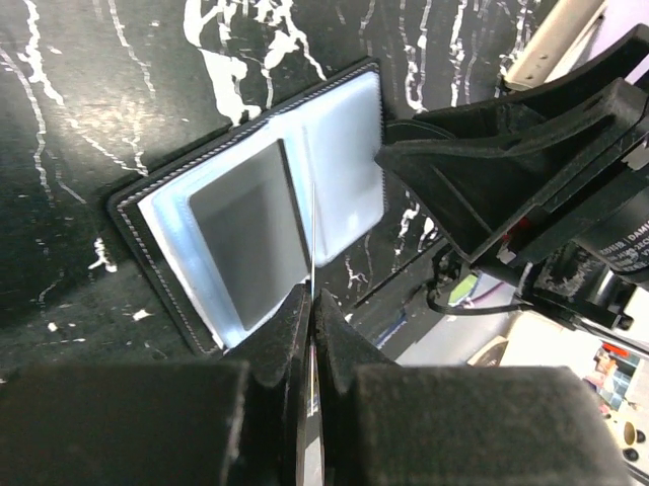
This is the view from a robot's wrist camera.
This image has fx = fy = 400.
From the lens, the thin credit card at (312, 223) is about 0.216m away.
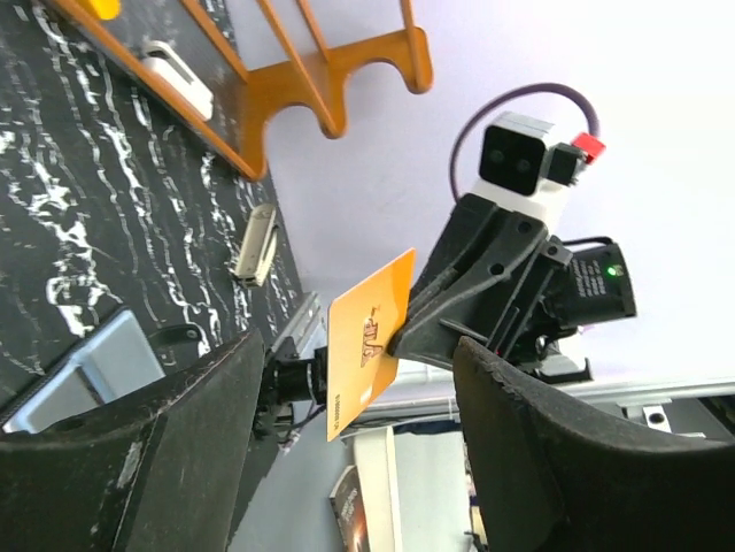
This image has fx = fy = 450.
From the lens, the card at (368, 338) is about 0.195m away.
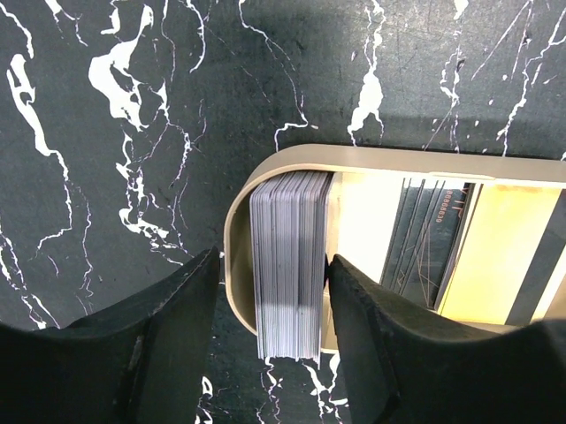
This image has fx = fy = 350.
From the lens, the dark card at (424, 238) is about 0.187m away.
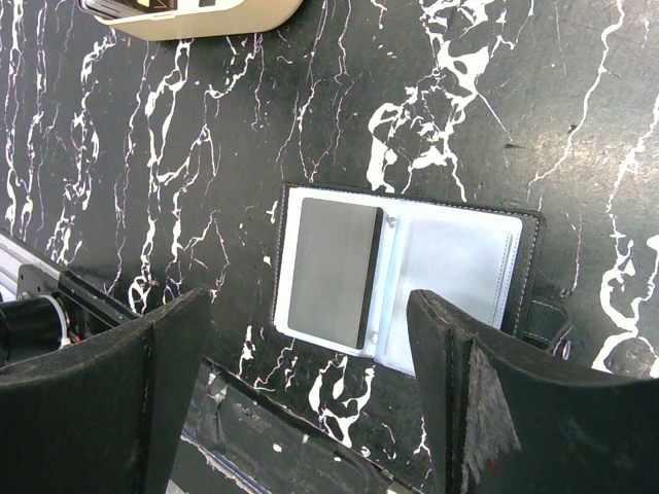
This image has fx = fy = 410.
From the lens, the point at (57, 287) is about 0.433m away.
